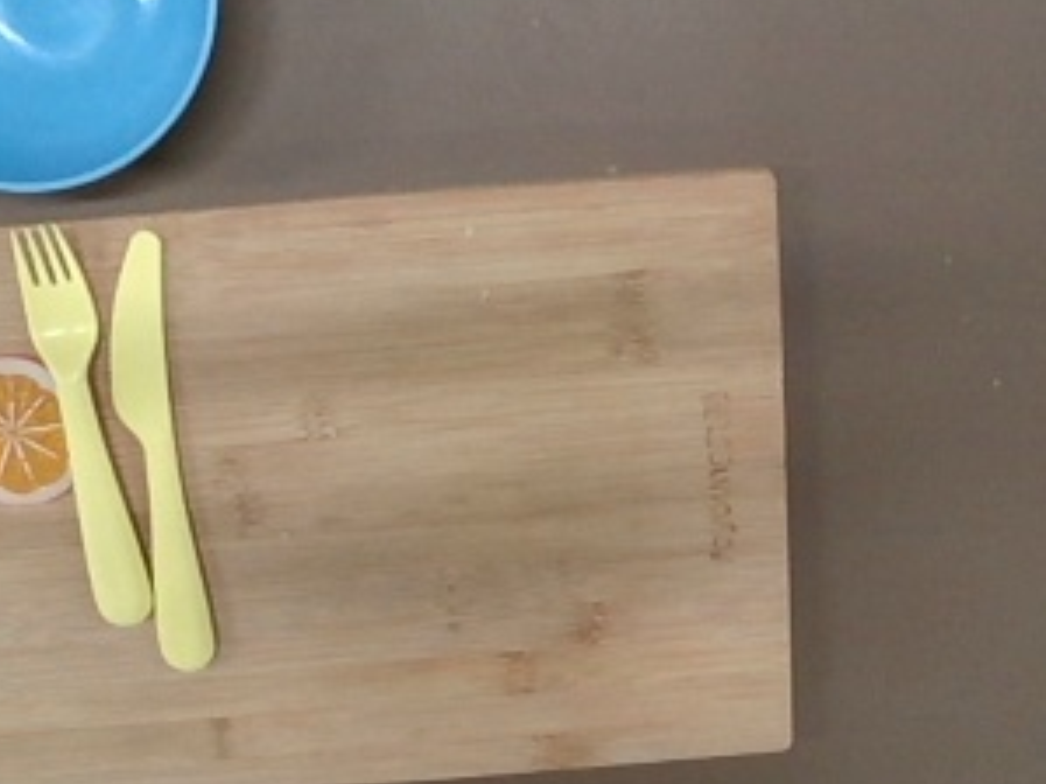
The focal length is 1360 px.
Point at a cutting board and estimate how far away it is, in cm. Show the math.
Location: (484, 414)
Edges: (350, 201), (391, 781)
Apparent size = sqrt((391 - 350)^2 + (781 - 201)^2) = 581 px
True size ≈ 23.5 cm
Depth = focal length * true size / apparent size = 1360 * 23.5 / 581 = 55.0 cm
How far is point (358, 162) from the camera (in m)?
0.513
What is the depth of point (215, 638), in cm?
53.6
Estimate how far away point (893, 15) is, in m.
0.507
